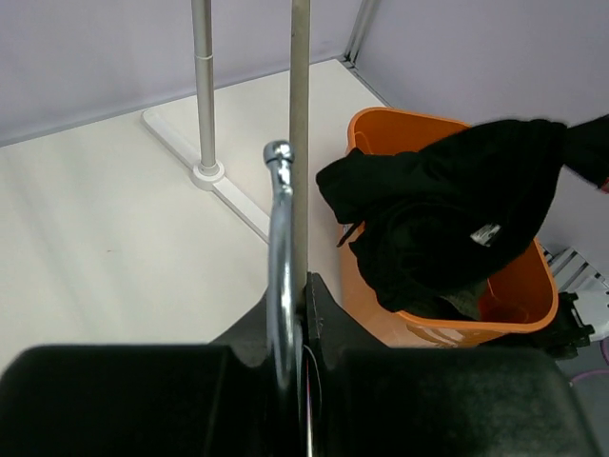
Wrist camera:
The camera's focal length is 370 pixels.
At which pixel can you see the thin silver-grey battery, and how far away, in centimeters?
Not visible
